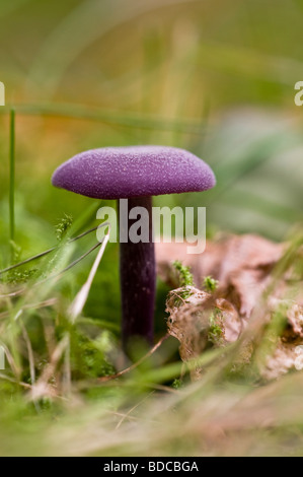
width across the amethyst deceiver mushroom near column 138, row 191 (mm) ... 41
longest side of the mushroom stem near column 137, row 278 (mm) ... 36
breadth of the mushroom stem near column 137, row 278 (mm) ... 8
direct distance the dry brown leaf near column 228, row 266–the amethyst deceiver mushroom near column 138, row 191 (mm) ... 64
